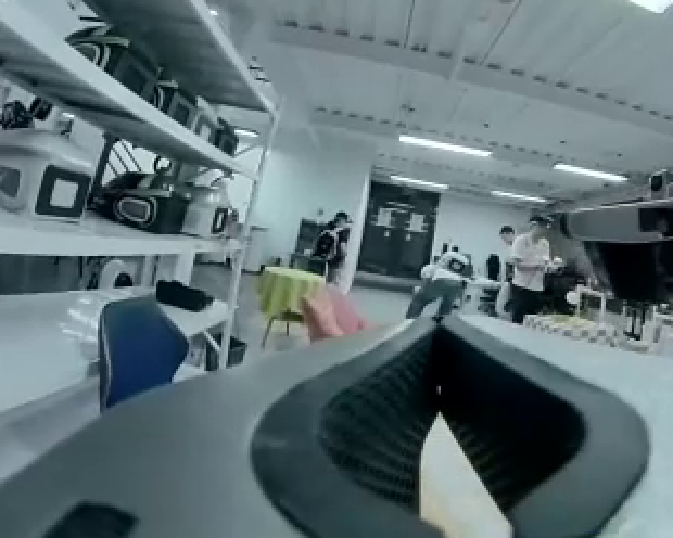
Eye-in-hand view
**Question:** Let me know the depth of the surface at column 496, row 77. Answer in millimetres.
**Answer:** roughly 2323 millimetres

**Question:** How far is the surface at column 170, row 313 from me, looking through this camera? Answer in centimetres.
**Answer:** roughly 179.2 centimetres

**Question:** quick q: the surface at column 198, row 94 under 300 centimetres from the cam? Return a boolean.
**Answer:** true

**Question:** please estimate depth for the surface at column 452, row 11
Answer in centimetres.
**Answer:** roughly 176.5 centimetres

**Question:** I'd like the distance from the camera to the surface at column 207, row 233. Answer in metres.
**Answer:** roughly 1.740 metres

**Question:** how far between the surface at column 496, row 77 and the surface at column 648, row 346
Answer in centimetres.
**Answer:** roughly 371.1 centimetres

